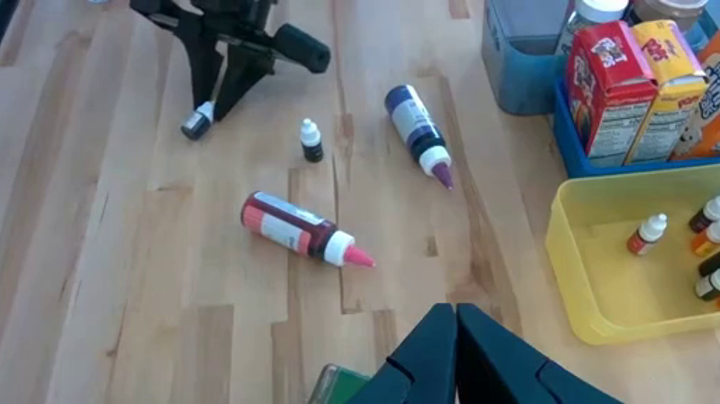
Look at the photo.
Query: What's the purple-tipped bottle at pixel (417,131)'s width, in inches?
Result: 1.3 inches
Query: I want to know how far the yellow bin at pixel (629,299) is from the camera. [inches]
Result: 15.2 inches
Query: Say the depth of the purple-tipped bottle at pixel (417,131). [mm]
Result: 425 millimetres
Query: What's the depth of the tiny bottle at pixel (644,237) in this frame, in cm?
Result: 38.4 centimetres
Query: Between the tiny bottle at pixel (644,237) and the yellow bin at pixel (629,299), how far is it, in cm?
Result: 5.4 centimetres
